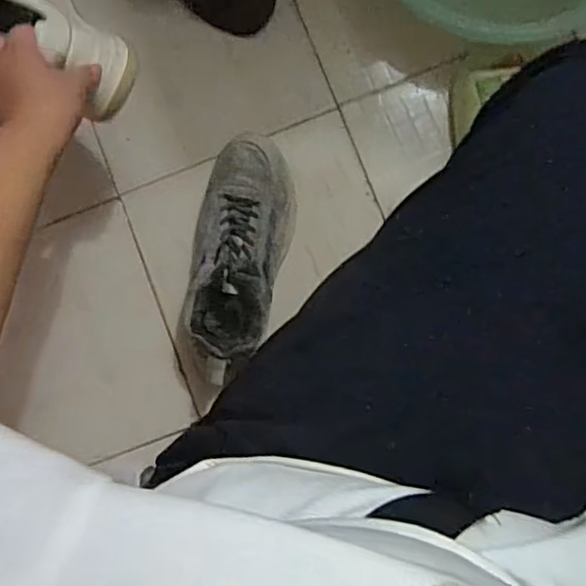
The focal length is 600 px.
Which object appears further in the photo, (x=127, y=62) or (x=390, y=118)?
(x=390, y=118)

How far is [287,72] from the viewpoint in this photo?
0.735m

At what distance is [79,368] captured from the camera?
768mm

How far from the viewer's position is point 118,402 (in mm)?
766

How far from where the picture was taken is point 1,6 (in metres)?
0.506

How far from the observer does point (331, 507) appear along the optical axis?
29.5 centimetres

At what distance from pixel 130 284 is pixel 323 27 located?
416 mm

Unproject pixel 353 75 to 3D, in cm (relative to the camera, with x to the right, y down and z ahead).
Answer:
(7.7, -27.9, 73.9)

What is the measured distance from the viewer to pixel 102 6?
0.745 metres

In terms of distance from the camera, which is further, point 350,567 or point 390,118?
point 390,118

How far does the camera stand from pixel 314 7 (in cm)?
73.8

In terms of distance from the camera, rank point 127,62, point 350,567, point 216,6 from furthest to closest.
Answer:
1. point 216,6
2. point 127,62
3. point 350,567

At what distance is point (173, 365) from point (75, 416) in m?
0.142

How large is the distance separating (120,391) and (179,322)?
0.375ft

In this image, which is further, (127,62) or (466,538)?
(127,62)

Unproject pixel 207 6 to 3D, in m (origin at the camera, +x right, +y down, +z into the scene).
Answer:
(-0.108, -0.361, 0.712)

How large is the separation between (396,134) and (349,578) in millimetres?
619

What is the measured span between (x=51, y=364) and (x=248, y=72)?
0.451 m

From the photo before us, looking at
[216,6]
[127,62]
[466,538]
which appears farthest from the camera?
[216,6]

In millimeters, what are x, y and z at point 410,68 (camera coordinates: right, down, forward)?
(148, -284, 732)

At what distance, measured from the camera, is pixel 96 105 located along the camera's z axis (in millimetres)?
526

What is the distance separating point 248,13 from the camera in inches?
28.08

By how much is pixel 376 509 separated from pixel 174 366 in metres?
0.511
